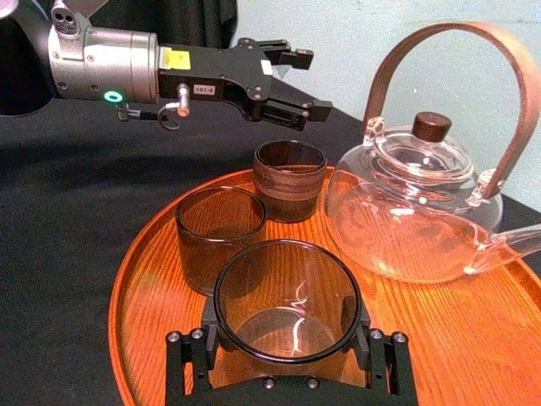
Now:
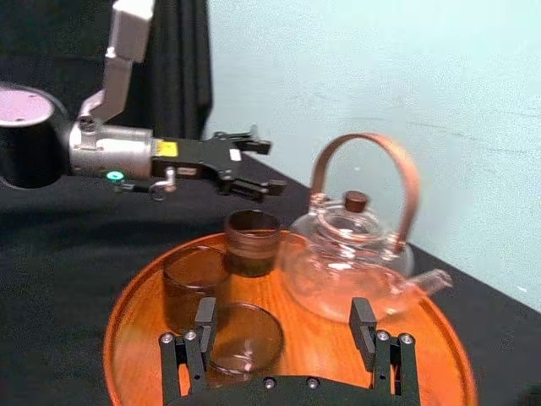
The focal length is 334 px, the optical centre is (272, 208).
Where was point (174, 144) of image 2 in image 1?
[187, 53]
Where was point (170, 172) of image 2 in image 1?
[183, 90]
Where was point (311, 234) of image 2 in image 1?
[364, 170]
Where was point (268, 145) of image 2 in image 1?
[309, 56]
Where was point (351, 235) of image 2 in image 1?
[421, 172]
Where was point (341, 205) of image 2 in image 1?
[408, 132]
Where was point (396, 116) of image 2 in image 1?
[475, 14]
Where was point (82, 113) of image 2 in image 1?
[55, 5]
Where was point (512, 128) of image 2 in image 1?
out of view
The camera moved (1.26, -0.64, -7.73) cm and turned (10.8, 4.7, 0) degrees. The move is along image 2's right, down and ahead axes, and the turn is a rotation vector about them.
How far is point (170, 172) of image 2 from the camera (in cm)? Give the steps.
Match in image 1: (183, 90)
Lens distortion: small
Corrected for the turn = (183, 90) rotated by (-10.8, -4.7, 0) degrees = (158, 155)
Disparity in y = 155 - 172 = -17 px
Pixels from centre = 155 - 208 = -53 px
Depth = (focal length · move down - pixels from centre · move ahead) / disparity = (334 · (-0.64) - (-53) · (-7.73)) / (-17) = (-213.76 - 409.69) / (-17) = -623.45 / (-17) = 36.7 cm
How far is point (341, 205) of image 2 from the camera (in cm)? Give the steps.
Match in image 1: (408, 132)
Lens distortion: small
Corrected for the turn = (408, 132) rotated by (-10.8, -4.7, 0) degrees = (374, 197)
Disparity in x = 374 - 341 = 33 px
Pixels from centre = 374 - 272 = 102 px
Depth = (focal length · move right - pixels from centre · move ahead) / disparity = (334 · 1.26 - 102 · (-7.73)) / 33 = (420.84 - (-788.46)) / 33 = 1209.3 / 33 = 36.6 cm
